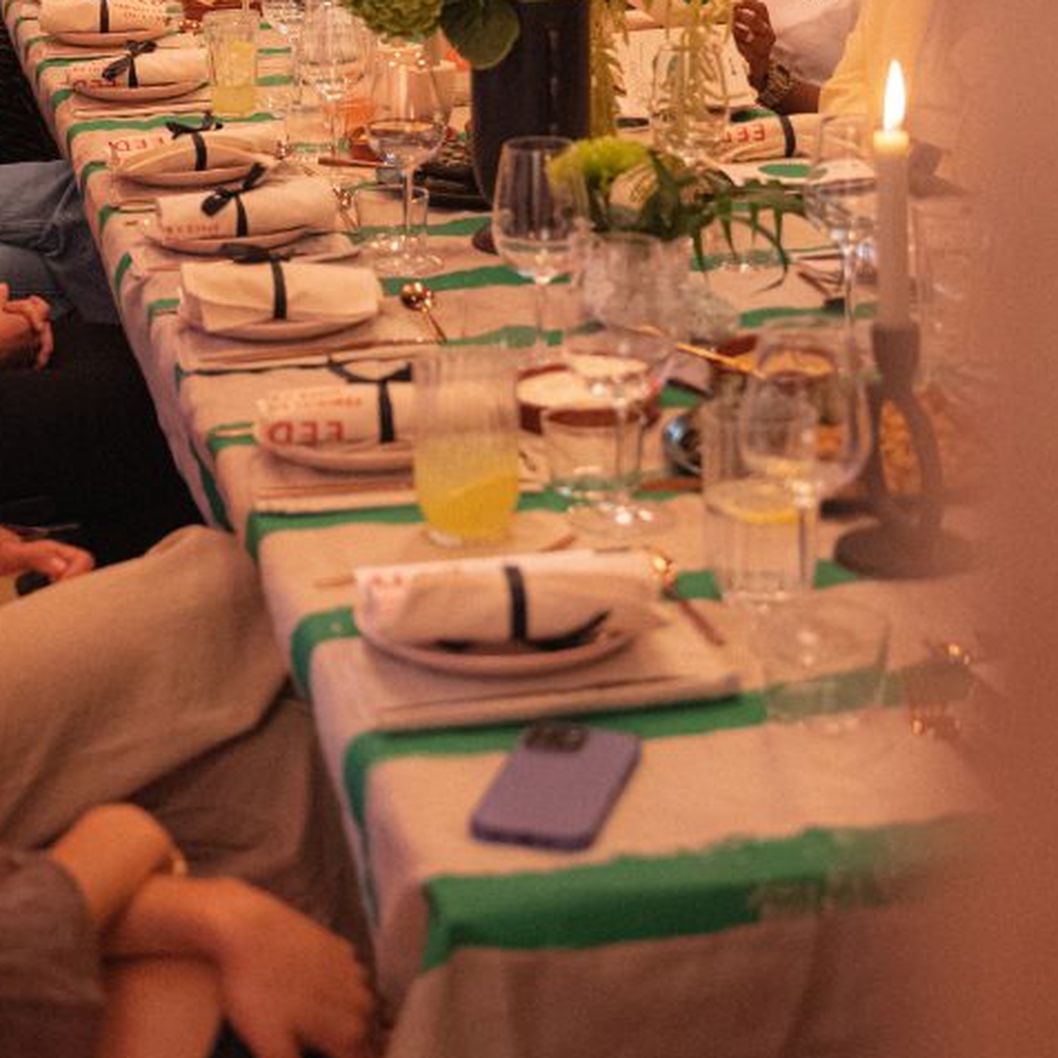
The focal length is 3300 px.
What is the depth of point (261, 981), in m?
2.286
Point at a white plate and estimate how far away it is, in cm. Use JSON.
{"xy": [510, 654], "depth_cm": 228.6}
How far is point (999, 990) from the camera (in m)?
1.310
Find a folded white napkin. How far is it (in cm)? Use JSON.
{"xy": [496, 596], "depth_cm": 228.3}
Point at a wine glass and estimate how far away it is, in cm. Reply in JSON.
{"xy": [805, 423], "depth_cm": 235.9}
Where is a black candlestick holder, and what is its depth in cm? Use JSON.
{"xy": [894, 512], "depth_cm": 248.5}
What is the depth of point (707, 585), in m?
2.431
